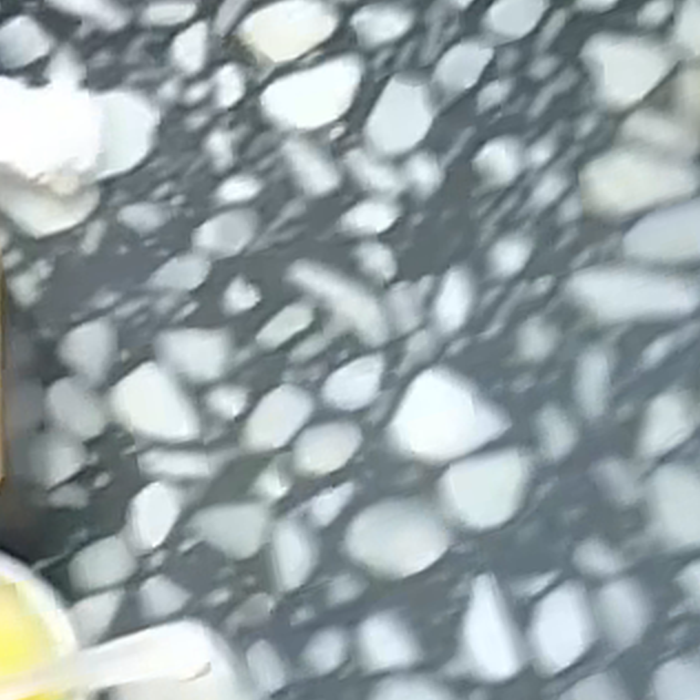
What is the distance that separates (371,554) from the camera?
520 mm

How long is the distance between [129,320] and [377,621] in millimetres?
164

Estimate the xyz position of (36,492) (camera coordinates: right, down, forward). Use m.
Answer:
(-0.128, 0.058, 0.534)

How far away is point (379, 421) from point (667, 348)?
0.407 ft

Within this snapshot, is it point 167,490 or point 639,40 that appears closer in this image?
point 167,490

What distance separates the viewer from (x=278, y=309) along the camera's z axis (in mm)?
559

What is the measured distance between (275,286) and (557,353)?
12.2cm

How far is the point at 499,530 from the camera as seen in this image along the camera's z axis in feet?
1.722

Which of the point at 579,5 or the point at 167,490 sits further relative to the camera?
the point at 579,5

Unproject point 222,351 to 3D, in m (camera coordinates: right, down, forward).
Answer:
(-0.053, 0.001, 0.554)

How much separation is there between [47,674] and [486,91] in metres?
0.313

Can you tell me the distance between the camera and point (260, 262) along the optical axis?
0.567 meters

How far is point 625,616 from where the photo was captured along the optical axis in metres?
0.512

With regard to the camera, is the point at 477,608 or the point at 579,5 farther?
the point at 579,5

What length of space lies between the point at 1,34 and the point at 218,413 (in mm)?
203

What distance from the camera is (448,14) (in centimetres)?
60.4

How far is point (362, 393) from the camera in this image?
1.786 feet

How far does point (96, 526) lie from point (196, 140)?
17.4cm

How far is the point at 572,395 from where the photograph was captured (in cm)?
54.4

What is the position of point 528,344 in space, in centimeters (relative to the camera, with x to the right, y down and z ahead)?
(7.5, -0.2, 55.2)

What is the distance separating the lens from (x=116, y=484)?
53.3cm
